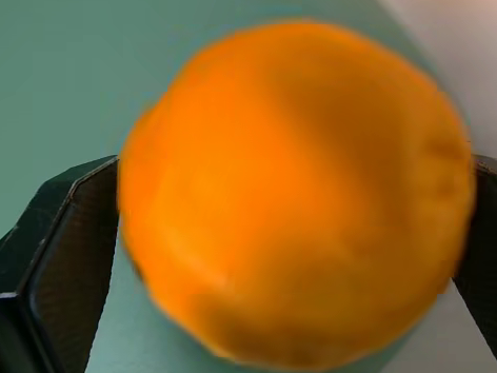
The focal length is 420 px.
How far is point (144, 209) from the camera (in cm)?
6.9
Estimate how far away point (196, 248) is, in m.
0.06
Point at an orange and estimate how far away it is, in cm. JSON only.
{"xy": [297, 195], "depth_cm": 6.1}
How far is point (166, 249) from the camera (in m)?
0.07
